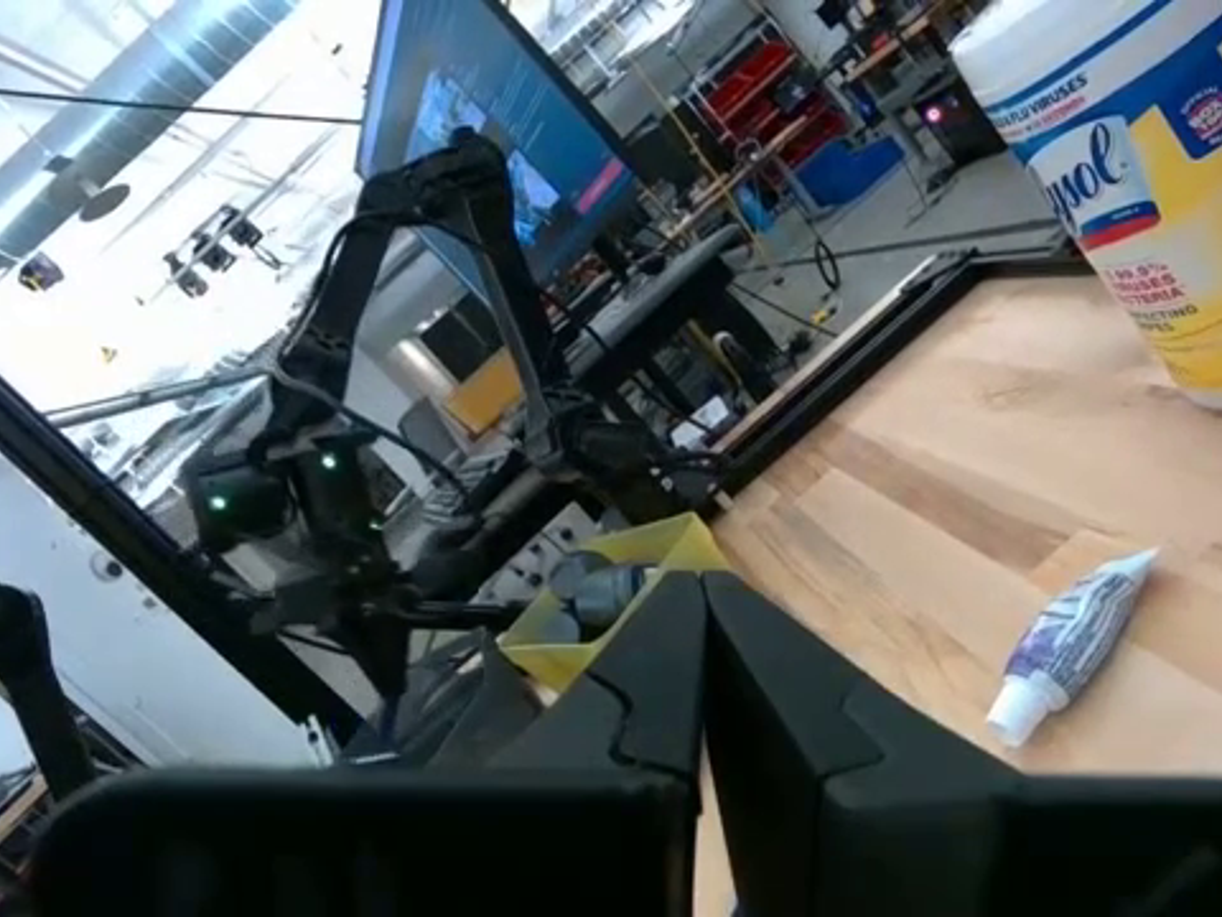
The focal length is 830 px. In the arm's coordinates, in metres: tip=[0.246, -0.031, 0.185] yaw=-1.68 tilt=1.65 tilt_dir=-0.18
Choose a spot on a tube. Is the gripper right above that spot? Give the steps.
Tube: at (1065, 648)
Where the gripper would land: below the picture
Error right in the picture ≈ 0.054 m
Error up in the picture ≈ 0.191 m
Picture right, in the arm's axes = (cos(yaw), sin(yaw)) = (cos(-1.68), sin(-1.68)) = (-0.109, -0.994)
Picture up, in the arm's axes = (-sin(yaw), cos(yaw)) = (0.994, -0.109)
Move = error right × picture right + error up × picture up = 0.054 × (-0.109, -0.994) + 0.191 × (0.994, -0.109) = (0.184, -0.074) m
Goal = tip + move = (0.246, -0.031) + (0.184, -0.074) = (0.430, -0.105) m
Length of the move = √(0.184² + (-0.074)²) = 0.198 m
Lined up (within 0.02 m)? 0.198 ≥ 0.02, so no
